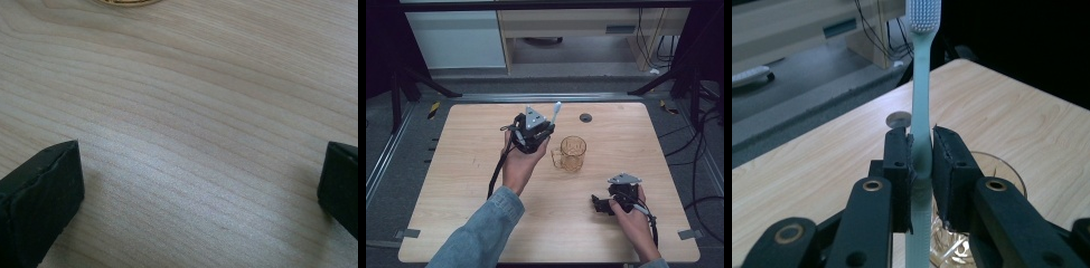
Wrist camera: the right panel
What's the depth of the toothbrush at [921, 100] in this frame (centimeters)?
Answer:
The photo places the toothbrush at [921, 100] at a depth of 9.8 centimetres.
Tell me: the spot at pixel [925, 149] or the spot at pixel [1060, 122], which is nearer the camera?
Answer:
Between the spot at pixel [925, 149] and the spot at pixel [1060, 122], the one more in the foreground is the spot at pixel [925, 149].
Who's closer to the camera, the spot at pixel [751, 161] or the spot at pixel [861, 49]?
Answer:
Measured from the camera, the closer of the spot at pixel [751, 161] and the spot at pixel [861, 49] is the spot at pixel [751, 161].
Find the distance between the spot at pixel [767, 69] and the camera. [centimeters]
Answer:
The estimated depth of the spot at pixel [767, 69] from the camera is 174.4 centimetres.
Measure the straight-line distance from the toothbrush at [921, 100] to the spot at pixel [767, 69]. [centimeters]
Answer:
The Euclidean distance from the toothbrush at [921, 100] to the spot at pixel [767, 69] measures 202.4 centimetres.
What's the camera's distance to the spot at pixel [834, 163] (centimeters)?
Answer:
The distance from the camera to the spot at pixel [834, 163] is 36.7 centimetres.
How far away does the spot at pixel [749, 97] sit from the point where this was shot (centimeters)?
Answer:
Looking through the camera, the spot at pixel [749, 97] is about 164.2 centimetres away.
